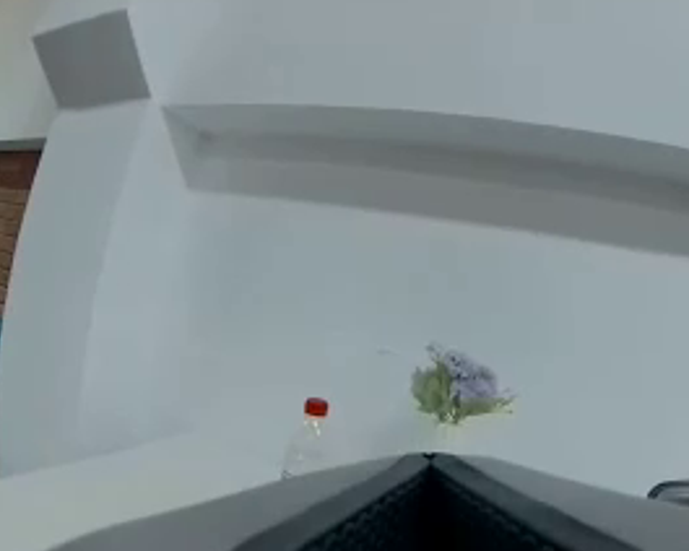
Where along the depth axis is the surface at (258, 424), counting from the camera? 84 cm
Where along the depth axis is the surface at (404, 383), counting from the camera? 75 cm
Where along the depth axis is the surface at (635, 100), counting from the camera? 53 cm
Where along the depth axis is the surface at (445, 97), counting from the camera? 64 cm
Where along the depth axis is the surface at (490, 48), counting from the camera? 63 cm
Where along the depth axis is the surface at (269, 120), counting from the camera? 84 cm
